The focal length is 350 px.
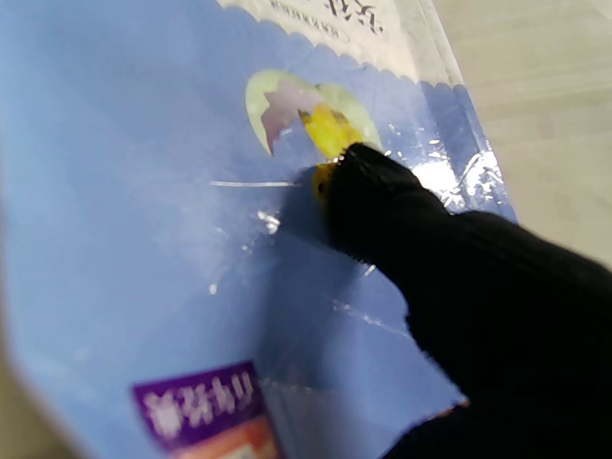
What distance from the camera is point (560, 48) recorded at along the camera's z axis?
439 mm

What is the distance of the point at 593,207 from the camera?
40.2cm

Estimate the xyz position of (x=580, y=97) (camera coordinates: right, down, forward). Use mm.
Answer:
(344, -165, 421)

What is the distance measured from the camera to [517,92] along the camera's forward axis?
44.2cm

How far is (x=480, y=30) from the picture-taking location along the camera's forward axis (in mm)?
472

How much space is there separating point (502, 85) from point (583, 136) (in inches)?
4.59

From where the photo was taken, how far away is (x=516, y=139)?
0.432 metres

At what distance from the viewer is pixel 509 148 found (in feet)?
1.419

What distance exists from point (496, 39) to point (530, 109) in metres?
0.113

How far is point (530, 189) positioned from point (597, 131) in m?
0.106

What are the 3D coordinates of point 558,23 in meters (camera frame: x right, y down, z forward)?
(0.336, -0.273, 0.446)

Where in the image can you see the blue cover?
(132,222)

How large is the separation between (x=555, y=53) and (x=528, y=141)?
0.126 m

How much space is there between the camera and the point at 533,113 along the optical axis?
0.432m

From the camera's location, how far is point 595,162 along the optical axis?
407mm
